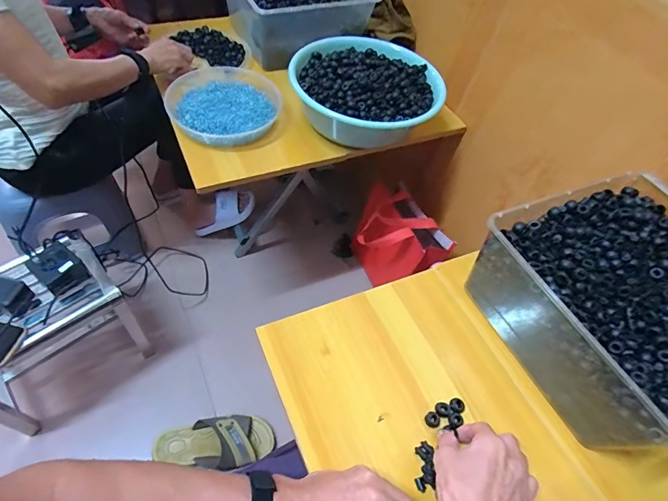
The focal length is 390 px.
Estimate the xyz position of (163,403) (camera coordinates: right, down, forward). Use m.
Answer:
(-0.398, 0.356, 0.871)

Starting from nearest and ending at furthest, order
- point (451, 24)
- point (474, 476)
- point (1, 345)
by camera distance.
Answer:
point (474, 476)
point (1, 345)
point (451, 24)

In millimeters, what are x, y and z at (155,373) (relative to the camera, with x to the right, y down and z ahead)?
(-425, 291, 885)

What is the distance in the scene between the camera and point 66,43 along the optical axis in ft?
2.207

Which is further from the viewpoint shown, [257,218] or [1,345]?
[257,218]

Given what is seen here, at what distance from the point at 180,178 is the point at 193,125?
53.0 centimetres

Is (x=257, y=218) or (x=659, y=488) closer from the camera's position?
(x=659, y=488)

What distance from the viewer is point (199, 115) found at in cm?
68.2

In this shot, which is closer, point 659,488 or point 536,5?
point 659,488

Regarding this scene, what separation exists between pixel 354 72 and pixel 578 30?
1.075 feet

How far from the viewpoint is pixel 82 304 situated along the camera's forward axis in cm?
66.3

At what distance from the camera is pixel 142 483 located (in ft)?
1.071

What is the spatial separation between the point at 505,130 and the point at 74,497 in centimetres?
83.0

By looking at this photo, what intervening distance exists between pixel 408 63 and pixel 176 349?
818 mm

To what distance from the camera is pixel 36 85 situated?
1.730ft

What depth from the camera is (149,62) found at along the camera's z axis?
690 mm

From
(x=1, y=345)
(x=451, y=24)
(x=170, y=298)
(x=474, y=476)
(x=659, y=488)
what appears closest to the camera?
(x=474, y=476)

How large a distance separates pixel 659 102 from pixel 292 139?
1.762 feet

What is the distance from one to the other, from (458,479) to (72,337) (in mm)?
811

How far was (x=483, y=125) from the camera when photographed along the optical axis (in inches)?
31.99

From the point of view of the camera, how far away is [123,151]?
79.1 cm

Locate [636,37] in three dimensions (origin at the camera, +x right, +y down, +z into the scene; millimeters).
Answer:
(385, -274, 548)

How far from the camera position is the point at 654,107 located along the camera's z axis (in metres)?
0.555
